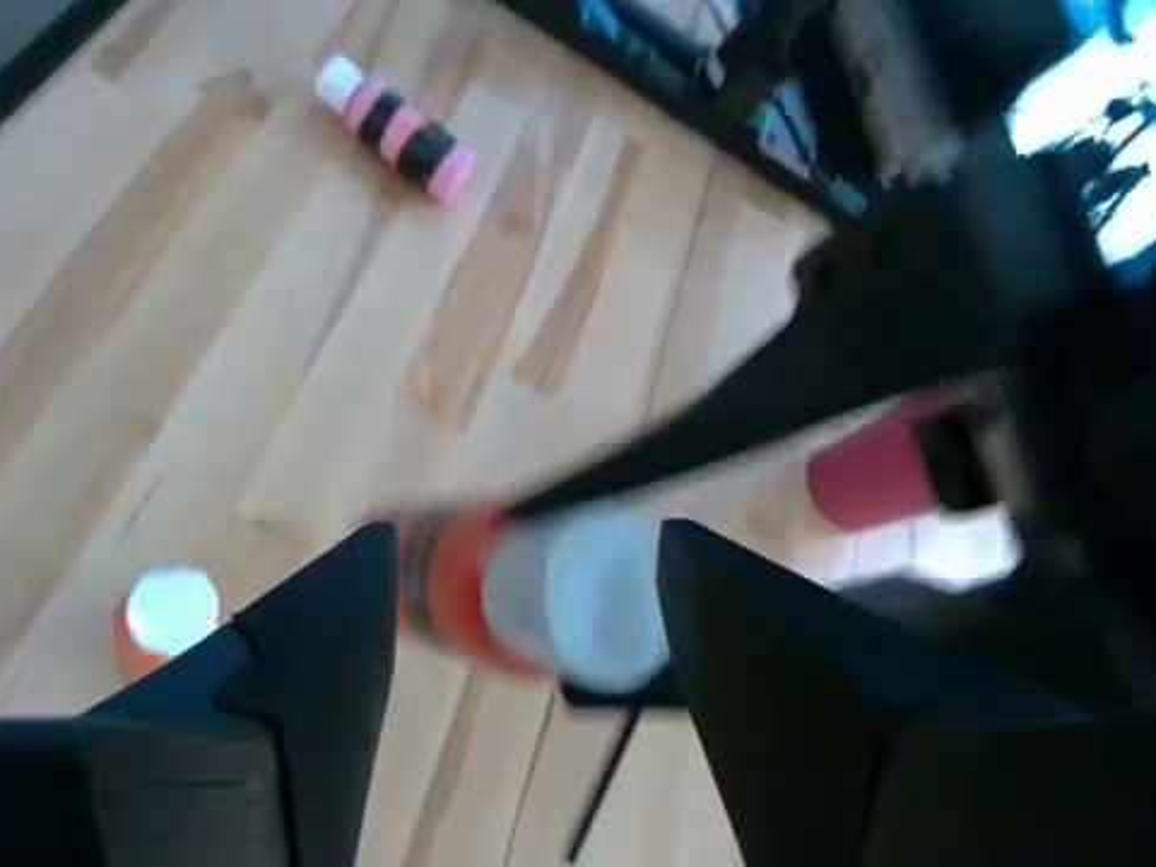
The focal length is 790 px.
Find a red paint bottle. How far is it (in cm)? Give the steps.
Position in the image: (410, 140)
Edges: (320, 74), (465, 182)
Span in pixels = √((465 − 320)² + (182 − 74)²) = 181 px
Physical span ≈ 10.2 cm
Depth = focal length × physical span / span in pixels = 790 × 10.2 / 181 = 44.5 cm
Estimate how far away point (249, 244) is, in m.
0.411
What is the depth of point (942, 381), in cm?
11.0
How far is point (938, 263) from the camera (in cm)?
10.9
